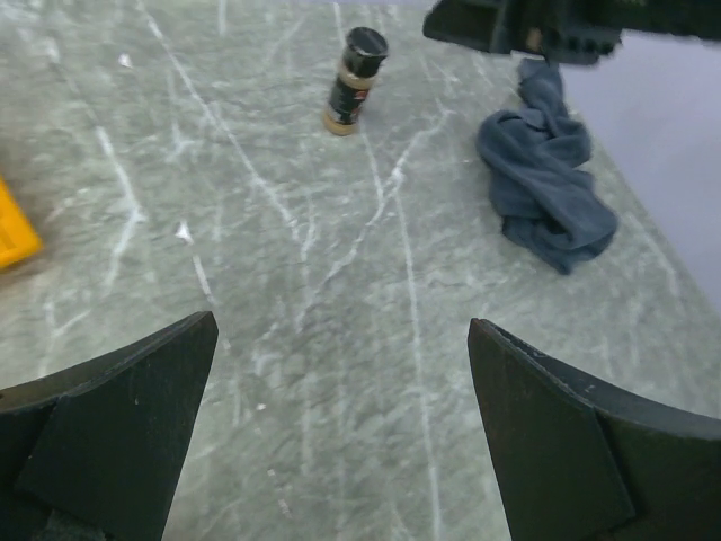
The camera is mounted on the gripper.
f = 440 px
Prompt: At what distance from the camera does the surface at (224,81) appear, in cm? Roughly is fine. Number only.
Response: 46

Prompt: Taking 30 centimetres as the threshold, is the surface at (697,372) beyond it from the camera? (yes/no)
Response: yes

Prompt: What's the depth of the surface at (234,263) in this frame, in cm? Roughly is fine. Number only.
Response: 38

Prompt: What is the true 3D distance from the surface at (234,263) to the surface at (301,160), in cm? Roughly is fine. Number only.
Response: 14

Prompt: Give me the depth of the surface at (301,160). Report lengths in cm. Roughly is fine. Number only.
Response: 45

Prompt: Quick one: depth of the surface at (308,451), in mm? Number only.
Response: 336

